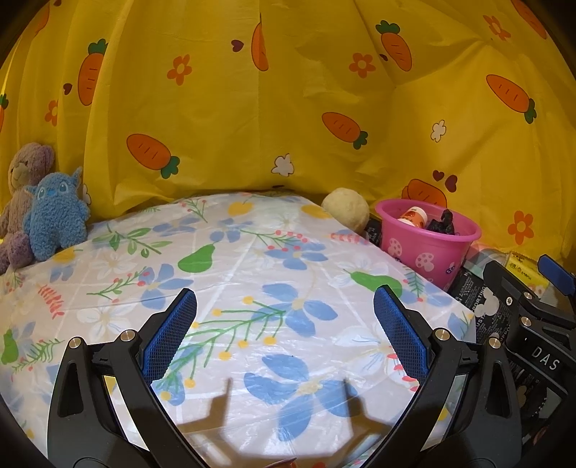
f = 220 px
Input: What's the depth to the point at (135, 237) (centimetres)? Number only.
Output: 38.3
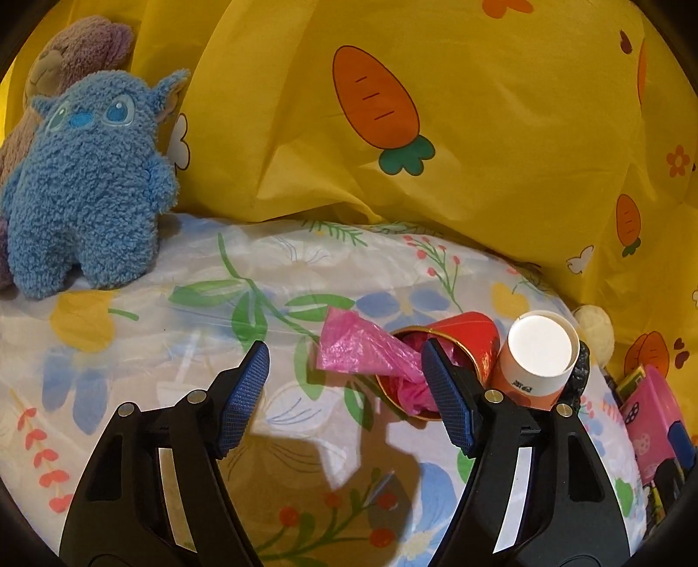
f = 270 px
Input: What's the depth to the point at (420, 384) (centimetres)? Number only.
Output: 13.6
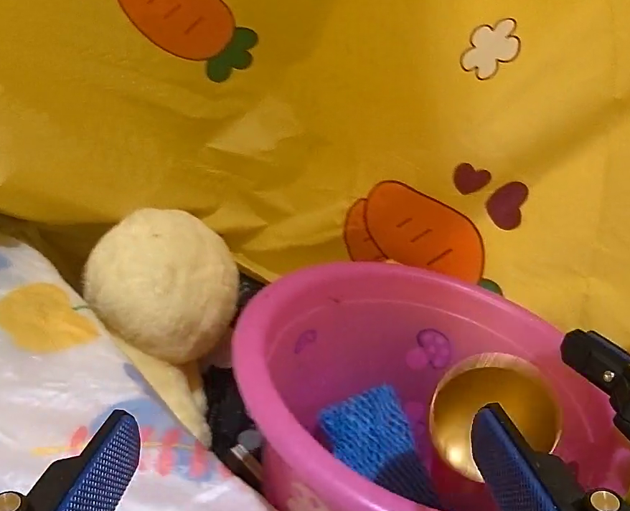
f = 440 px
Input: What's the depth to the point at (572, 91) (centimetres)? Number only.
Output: 32.3
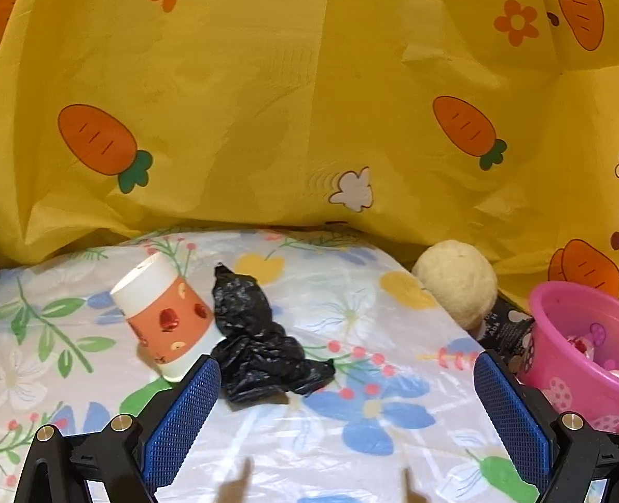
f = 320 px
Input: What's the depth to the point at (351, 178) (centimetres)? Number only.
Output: 37.2
